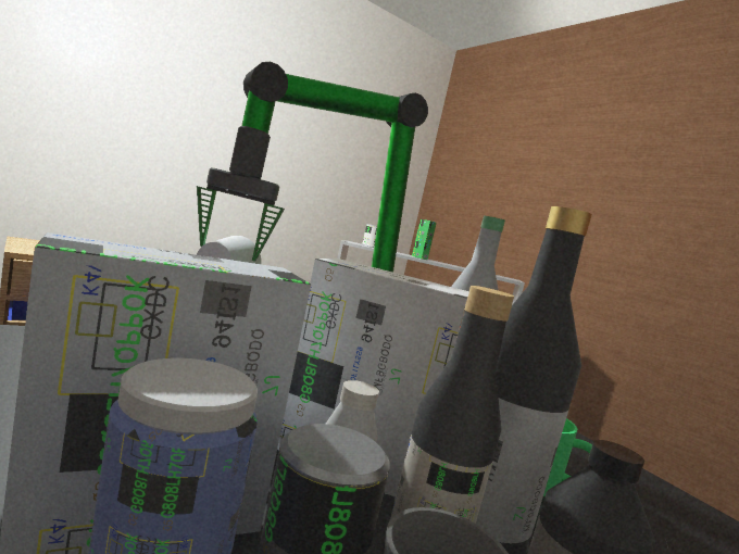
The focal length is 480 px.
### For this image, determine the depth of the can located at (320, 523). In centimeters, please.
28.1 cm

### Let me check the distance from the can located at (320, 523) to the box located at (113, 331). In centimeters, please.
17.3 cm

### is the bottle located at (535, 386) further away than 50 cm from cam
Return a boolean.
false

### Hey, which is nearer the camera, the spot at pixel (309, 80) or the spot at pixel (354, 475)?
the spot at pixel (354, 475)

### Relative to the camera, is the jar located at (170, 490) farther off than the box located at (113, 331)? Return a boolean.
false

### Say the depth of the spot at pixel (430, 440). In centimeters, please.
32.2 cm

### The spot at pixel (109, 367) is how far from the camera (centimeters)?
29.8 cm

